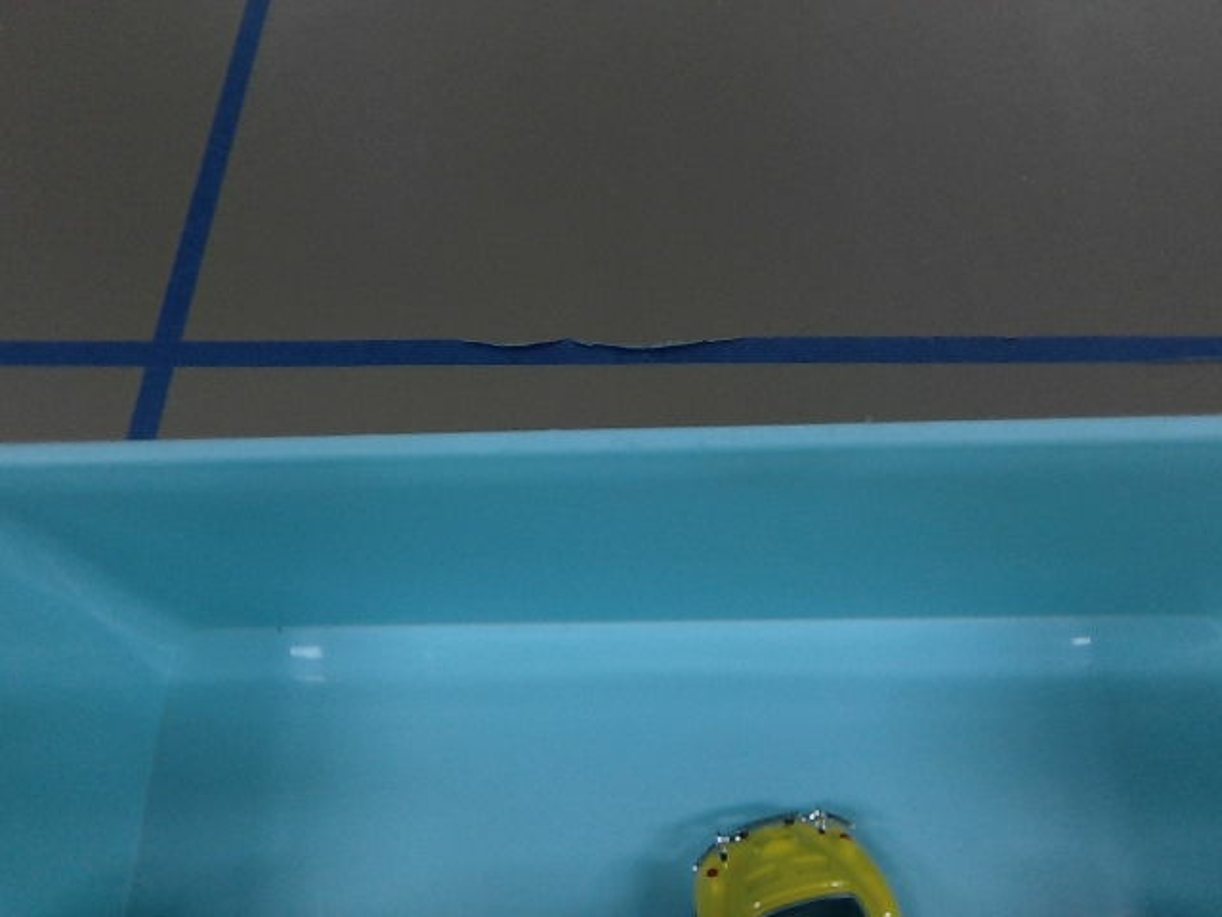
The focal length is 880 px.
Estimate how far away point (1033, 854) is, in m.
0.23
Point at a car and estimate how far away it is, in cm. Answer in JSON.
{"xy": [795, 864], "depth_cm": 20.5}
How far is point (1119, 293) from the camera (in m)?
0.29
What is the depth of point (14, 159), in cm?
34.2
